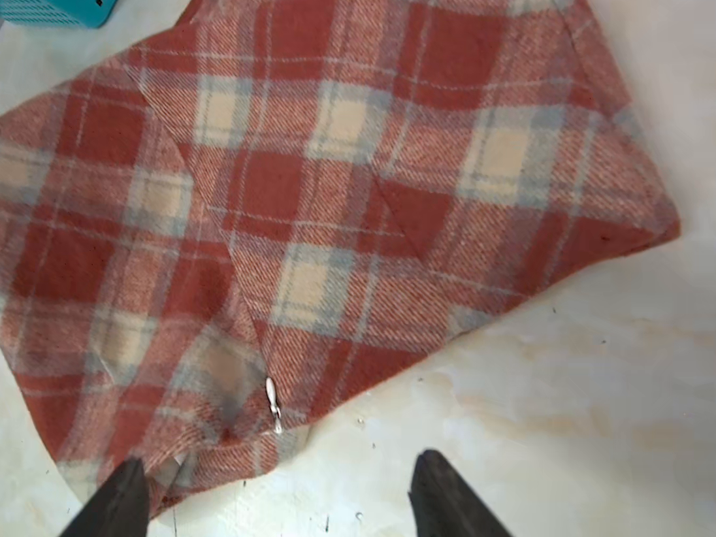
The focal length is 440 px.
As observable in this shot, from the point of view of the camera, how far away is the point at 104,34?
419 millimetres

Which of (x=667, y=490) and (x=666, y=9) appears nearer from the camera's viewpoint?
(x=667, y=490)

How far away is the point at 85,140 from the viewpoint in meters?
0.258

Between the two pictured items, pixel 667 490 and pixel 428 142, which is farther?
pixel 428 142

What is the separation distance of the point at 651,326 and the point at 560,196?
0.062 metres

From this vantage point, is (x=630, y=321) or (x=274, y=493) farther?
(x=274, y=493)

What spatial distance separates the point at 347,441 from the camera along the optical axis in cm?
23.8

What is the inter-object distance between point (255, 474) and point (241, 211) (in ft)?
0.465

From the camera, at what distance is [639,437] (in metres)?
0.205

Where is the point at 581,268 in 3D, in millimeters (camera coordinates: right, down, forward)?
(101, -1, 226)

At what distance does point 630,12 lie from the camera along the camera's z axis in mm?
251

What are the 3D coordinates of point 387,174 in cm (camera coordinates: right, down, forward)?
(1.4, -4.9, 24.4)

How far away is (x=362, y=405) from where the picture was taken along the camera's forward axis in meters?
0.241

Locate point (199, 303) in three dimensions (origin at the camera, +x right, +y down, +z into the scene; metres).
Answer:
(-0.100, 0.020, 0.262)

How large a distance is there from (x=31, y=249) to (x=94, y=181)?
0.055 m

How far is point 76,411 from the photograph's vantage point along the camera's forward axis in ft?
0.812

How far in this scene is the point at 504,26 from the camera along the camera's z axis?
9.28 inches

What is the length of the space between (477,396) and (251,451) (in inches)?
4.63

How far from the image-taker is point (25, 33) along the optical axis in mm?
488

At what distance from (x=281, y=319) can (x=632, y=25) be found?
0.235 metres

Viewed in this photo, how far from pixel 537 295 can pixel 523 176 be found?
53mm
